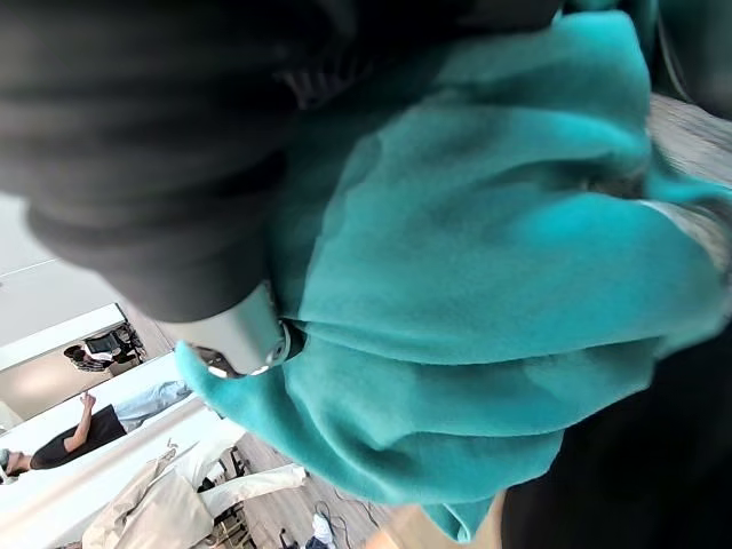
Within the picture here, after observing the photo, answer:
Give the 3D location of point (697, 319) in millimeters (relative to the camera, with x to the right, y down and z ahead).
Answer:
(95, 9, 96)

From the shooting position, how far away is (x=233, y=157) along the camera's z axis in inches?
2.44

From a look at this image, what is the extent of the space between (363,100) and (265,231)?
0.047 metres

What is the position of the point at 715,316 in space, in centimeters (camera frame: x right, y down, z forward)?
(10.4, 0.8, 9.8)

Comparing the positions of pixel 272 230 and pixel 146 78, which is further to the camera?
pixel 272 230

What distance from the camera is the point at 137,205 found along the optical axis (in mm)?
61

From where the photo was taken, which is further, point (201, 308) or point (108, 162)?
point (201, 308)

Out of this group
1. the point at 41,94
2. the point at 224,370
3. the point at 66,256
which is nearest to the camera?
the point at 41,94

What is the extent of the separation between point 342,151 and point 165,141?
1.93 inches

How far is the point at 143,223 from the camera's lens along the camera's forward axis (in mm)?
64

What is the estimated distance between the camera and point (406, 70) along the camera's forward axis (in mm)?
95

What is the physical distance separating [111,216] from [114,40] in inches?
1.16

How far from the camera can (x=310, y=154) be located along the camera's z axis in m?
0.100

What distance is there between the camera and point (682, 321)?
94 millimetres

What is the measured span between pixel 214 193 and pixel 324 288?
0.043 meters

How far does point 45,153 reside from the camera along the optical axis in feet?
0.175

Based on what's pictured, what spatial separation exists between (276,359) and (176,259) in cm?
4.5

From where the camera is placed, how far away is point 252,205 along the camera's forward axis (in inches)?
2.86

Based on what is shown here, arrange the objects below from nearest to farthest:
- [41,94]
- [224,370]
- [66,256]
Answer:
[41,94] < [66,256] < [224,370]

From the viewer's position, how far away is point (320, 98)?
9.9 cm

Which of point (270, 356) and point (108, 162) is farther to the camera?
point (270, 356)

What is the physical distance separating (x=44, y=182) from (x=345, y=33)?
0.211 feet

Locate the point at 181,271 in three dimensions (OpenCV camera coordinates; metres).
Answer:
(-0.037, -0.003, 0.073)
